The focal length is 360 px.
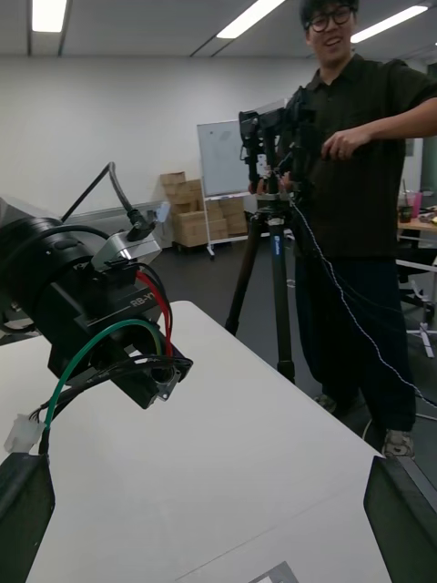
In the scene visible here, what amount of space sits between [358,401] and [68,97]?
14.192 feet

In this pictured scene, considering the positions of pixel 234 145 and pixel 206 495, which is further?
pixel 234 145

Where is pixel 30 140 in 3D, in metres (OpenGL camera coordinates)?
(-2.057, 1.707, -3.985)

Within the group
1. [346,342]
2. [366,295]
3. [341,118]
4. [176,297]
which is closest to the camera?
[341,118]

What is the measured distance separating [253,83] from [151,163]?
1871mm

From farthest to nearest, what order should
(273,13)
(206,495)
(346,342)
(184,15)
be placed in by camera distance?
1. (273,13)
2. (184,15)
3. (346,342)
4. (206,495)

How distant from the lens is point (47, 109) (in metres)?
4.007

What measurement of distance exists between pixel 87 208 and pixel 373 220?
3.783 metres

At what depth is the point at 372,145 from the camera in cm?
119.9

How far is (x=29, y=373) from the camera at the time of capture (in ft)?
2.922

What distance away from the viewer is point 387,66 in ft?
3.707

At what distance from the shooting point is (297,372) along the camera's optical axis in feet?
6.768

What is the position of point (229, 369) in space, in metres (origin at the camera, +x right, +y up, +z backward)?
(0.037, -0.172, -0.804)

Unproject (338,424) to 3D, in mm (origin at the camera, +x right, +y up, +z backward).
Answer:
(209, -220, -596)

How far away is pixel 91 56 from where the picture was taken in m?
4.119

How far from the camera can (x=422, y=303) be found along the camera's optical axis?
2477 millimetres

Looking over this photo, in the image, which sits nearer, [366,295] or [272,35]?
[366,295]

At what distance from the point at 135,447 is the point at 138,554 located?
188 mm

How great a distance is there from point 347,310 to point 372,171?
0.507 m

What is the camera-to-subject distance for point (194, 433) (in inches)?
24.29

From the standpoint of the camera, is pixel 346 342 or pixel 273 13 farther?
pixel 273 13

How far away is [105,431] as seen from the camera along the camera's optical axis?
2.123 feet

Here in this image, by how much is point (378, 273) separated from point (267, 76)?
468.8 cm
